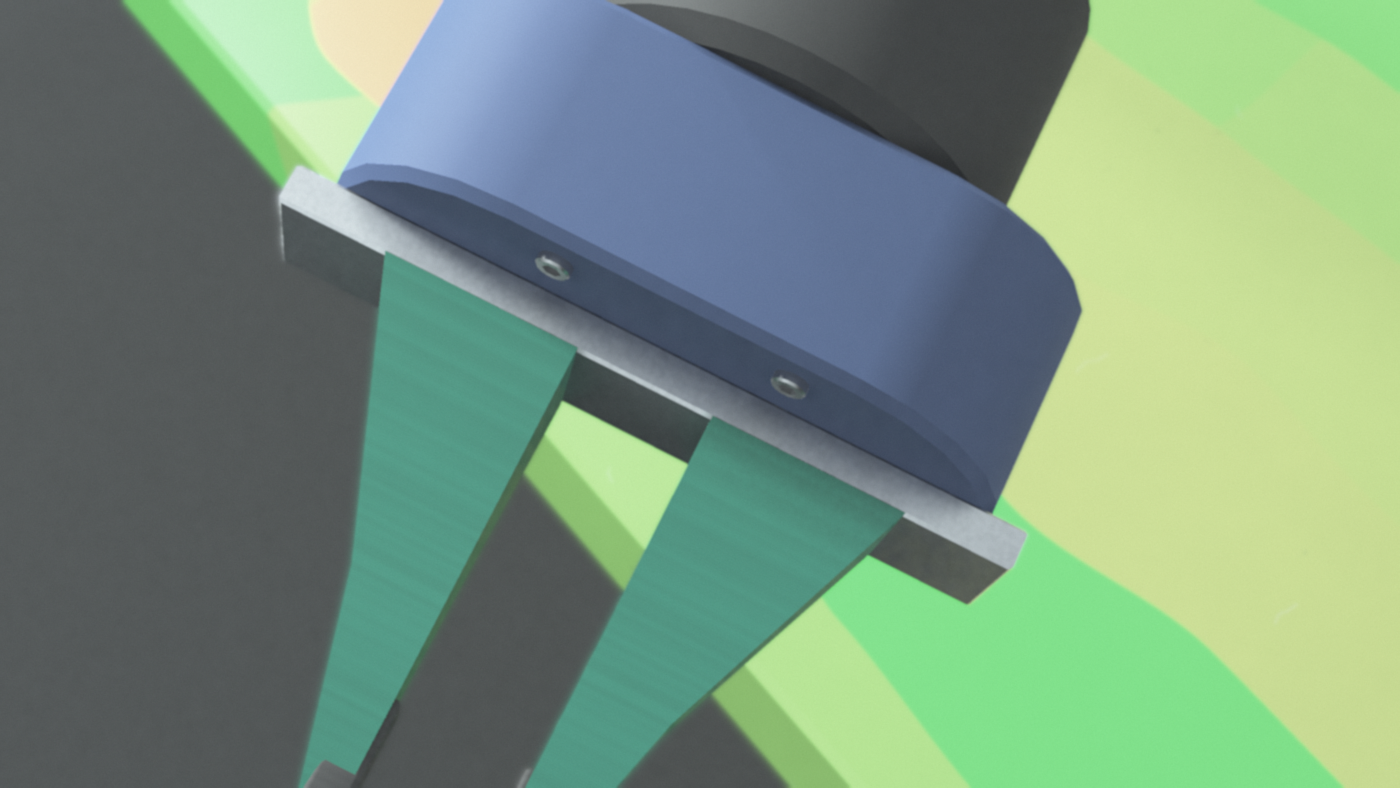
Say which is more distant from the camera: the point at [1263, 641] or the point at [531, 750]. The point at [531, 750]
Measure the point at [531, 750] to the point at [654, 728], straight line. 98.2 centimeters
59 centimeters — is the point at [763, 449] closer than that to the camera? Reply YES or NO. YES
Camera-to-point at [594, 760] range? 30.0 centimeters
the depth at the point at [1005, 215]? 30.8 centimeters
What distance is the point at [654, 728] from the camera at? 30.2 centimeters
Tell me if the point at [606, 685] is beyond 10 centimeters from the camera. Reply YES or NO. YES
